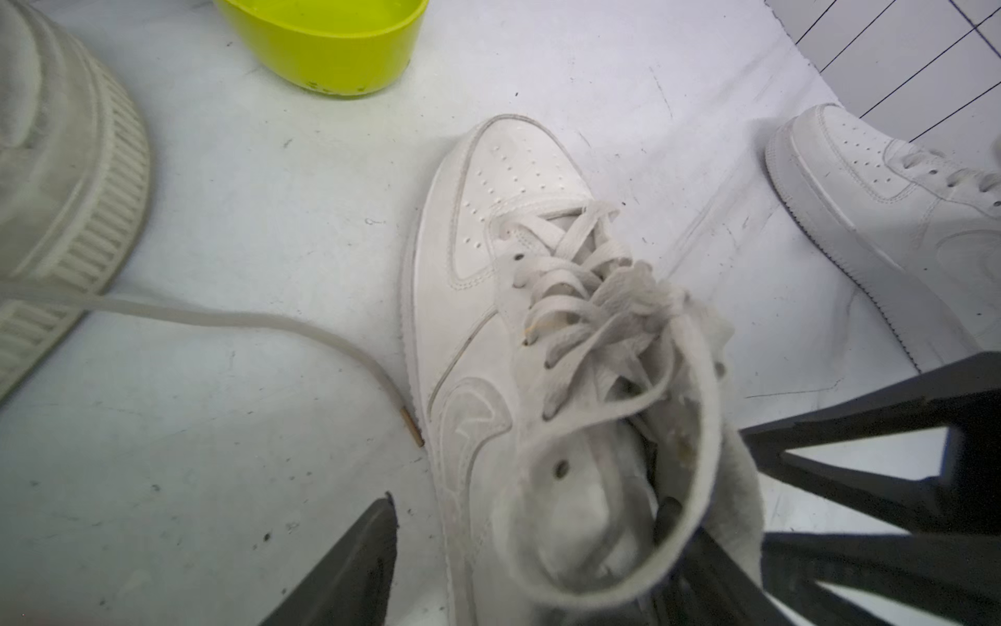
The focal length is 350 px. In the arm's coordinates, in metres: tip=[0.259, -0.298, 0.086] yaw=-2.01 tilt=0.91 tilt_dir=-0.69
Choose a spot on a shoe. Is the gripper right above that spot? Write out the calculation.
Shoe: at (902, 214)
Going straight down, the gripper lands at: (466, 497)
Offset right in the picture ~ 0.301 m
Offset up in the picture ~ 0.171 m
Picture right, in the arm's axes = (cos(yaw), sin(yaw)) = (cos(-2.01), sin(-2.01)) = (-0.425, -0.905)
Picture up, in the arm's axes = (-sin(yaw), cos(yaw)) = (0.905, -0.425)
Move = offset right * picture right + offset up * picture up = 0.301 * (-0.425, -0.905) + 0.171 * (0.905, -0.425) = (0.027, -0.345) m
Goal = tip + move = (0.259, -0.298) + (0.027, -0.345) = (0.286, -0.643) m
Length of the move = sqrt(0.027**2 + (-0.345)**2) = 0.346 m
Lined up (within 0.02 m)? 0.346 >= 0.02, so no
